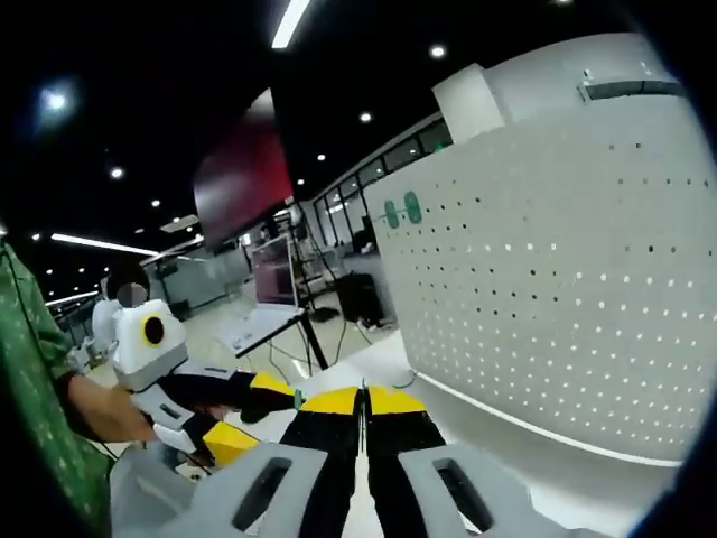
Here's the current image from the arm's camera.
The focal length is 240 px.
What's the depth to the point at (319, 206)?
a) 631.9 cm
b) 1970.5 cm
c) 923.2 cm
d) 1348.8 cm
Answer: a
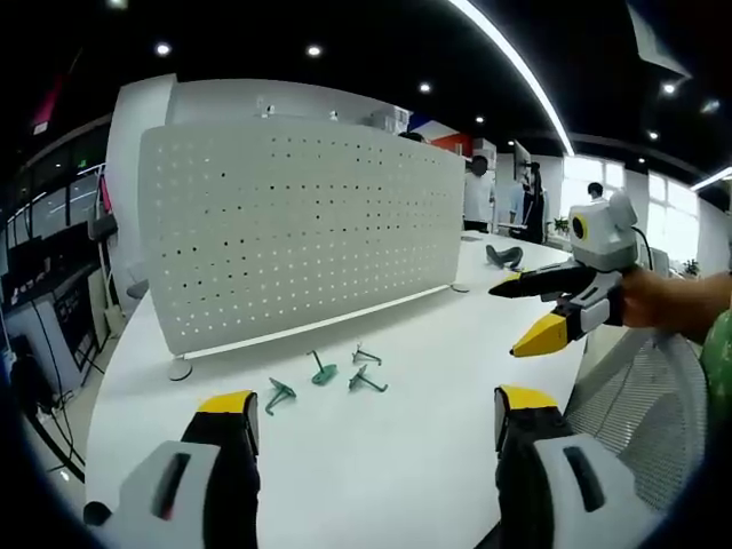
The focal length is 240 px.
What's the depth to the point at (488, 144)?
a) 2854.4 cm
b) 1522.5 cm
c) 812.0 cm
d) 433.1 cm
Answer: d
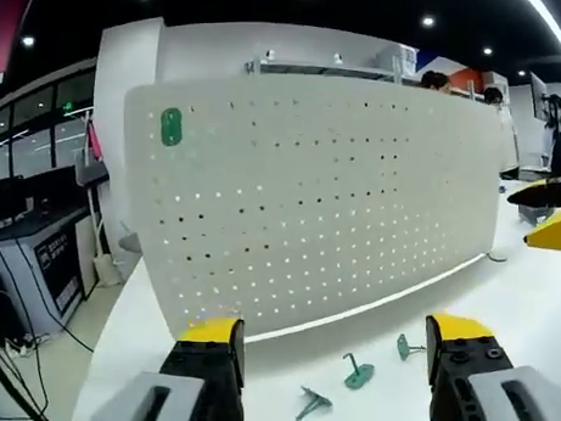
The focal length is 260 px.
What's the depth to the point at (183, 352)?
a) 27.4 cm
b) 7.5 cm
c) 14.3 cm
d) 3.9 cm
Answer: b
